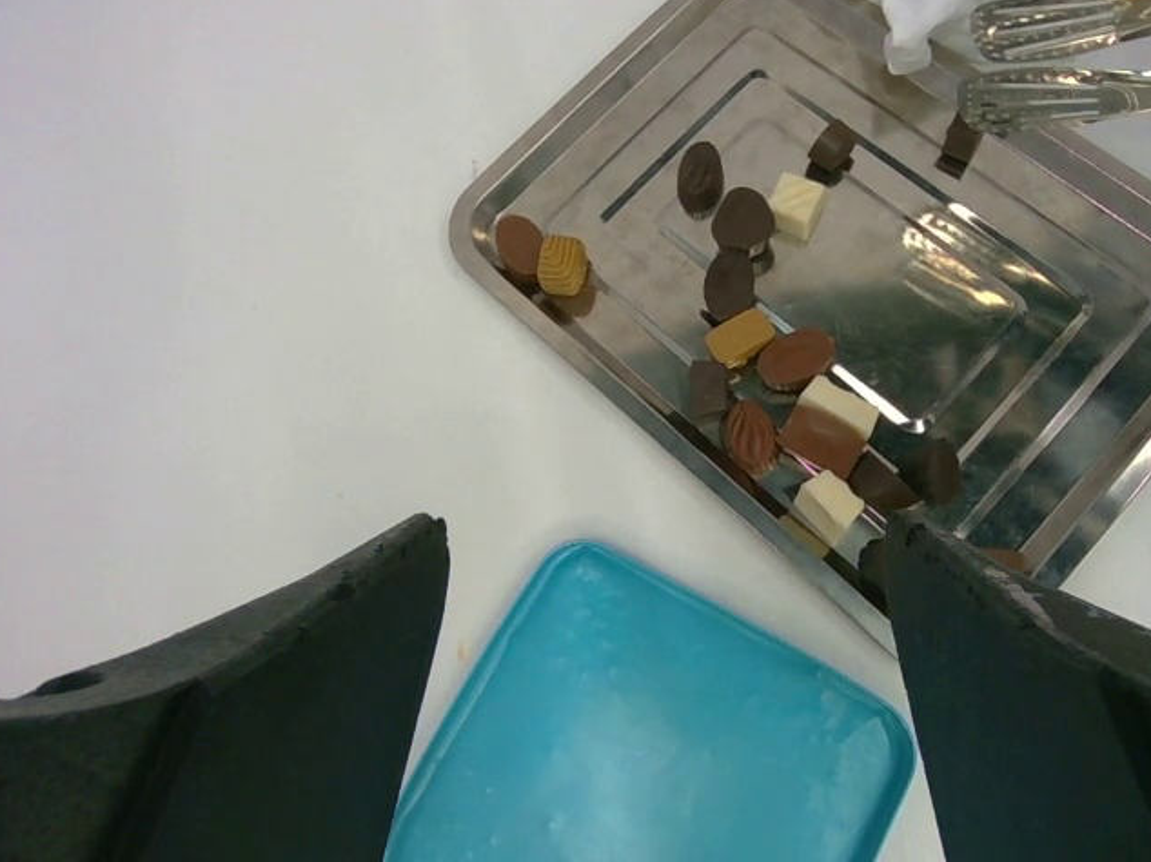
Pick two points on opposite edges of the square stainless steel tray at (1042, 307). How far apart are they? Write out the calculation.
Physical size: about 35.2 cm
Edges: (619, 45), (1127, 501)
Apparent size = sqrt((1127 - 619)^2 + (501 - 45)^2) = 683 px
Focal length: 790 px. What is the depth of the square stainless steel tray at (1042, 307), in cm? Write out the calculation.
Depth = focal length * physical size / apparent size = 790 * 35.2 / 683 = 40.7 cm
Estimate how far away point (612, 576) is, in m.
0.364
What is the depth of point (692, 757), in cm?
33.8
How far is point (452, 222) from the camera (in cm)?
42.0
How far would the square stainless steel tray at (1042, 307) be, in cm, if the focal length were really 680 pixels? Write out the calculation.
Depth = focal length * physical size / apparent size = 680 * 35.2 / 683 = 35.0 cm
